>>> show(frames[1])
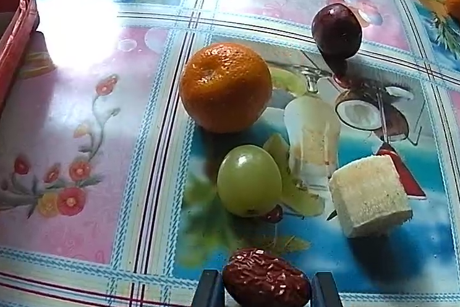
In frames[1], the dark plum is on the right.
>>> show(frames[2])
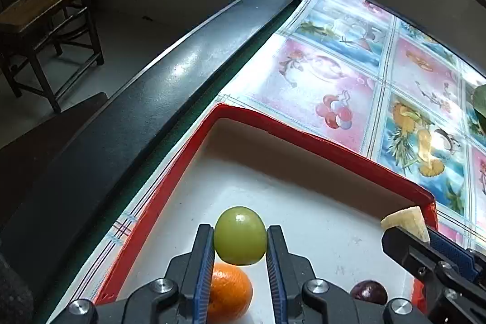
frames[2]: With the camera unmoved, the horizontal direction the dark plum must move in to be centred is left.
